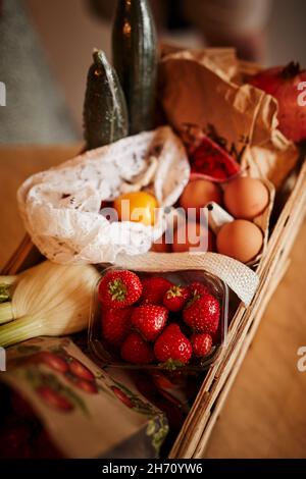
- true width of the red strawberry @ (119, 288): 0.04 m
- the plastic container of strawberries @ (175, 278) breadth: 0.10 m
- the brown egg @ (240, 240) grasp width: 0.05 m
